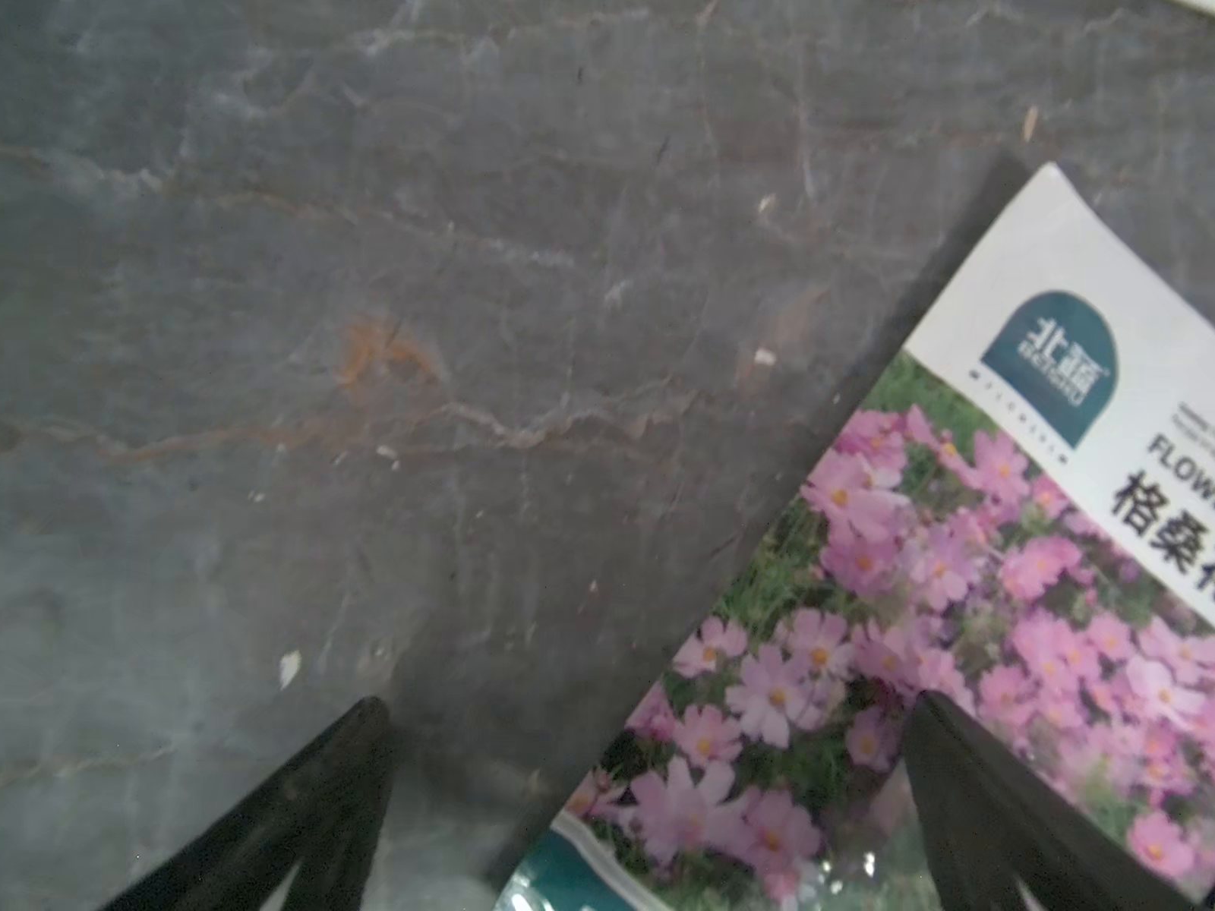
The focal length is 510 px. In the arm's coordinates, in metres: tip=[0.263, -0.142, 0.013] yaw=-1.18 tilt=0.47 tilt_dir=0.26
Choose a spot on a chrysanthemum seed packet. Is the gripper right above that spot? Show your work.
Chrysanthemum seed packet: pixel (1069, 536)
Where the gripper would land: (642, 730)
Error right in the picture ≈ 0.086 m
Error up in the picture ≈ 0.034 m
Picture right, in the arm's axes = (cos(yaw), sin(yaw)) = (cos(-1.18), sin(-1.18)) = (0.381, -0.925)
Picture up, in the arm's axes = (-sin(yaw), cos(yaw)) = (0.925, 0.381)
Move = error right × picture right + error up × picture up = 0.086 × (0.381, -0.925) + 0.034 × (0.925, 0.381) = (0.064, -0.067) m
Goal = tip + move = (0.263, -0.142) + (0.064, -0.067) = (0.327, -0.209) m
Length of the move = √(0.064² + (-0.067)²) = 0.093 m
Lined up (within 0.02 m)? 0.093 ≥ 0.02, so no
